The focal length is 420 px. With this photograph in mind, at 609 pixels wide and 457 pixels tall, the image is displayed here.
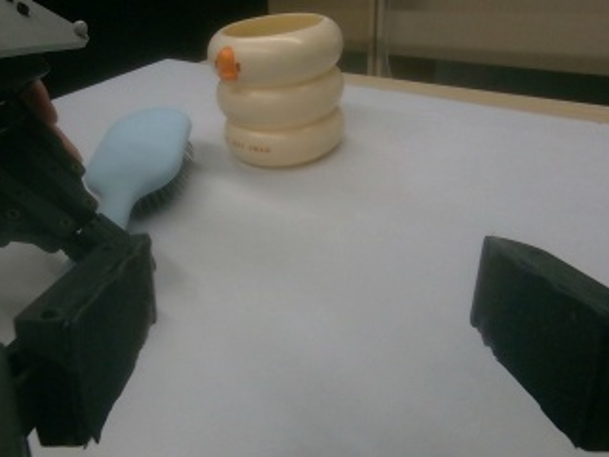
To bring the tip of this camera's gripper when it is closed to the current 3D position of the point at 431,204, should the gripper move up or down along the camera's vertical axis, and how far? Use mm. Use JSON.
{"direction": "up", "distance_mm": 23}

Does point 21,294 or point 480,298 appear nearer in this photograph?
point 480,298

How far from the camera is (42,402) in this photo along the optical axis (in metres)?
0.06

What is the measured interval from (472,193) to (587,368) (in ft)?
0.77

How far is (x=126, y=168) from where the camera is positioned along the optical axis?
0.909 ft

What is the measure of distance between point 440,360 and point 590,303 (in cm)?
12.7

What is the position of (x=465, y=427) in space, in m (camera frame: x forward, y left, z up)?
(0.164, -0.062, -0.077)

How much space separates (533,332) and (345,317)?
5.23 inches

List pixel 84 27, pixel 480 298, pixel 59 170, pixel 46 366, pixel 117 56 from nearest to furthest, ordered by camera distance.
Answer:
pixel 46 366 → pixel 480 298 → pixel 84 27 → pixel 59 170 → pixel 117 56

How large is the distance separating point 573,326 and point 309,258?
0.590 feet

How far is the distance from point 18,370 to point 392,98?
0.43 metres

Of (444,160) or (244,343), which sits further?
(444,160)

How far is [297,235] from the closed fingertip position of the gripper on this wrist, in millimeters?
154

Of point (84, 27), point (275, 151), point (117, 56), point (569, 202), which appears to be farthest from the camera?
point (117, 56)

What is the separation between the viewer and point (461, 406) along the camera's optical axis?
17.1 cm

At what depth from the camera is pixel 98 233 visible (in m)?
0.20

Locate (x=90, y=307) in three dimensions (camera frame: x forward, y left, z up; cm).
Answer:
(6.5, 3.5, -1.3)

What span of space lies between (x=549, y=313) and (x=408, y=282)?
0.493 ft

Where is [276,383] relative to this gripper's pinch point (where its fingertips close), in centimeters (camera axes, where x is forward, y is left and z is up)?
(7.0, 1.3, -6.2)

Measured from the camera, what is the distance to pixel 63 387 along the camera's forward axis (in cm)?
6.1

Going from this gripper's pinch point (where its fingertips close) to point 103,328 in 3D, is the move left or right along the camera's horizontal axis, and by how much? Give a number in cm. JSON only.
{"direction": "left", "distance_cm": 3.6}

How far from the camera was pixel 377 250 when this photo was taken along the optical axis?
0.25 m

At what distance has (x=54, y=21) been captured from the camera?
168 mm

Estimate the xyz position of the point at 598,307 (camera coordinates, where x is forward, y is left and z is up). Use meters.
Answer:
(0.071, -0.048, -0.013)

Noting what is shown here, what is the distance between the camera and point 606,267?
0.750ft

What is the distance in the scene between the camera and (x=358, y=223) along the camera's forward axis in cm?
27.3
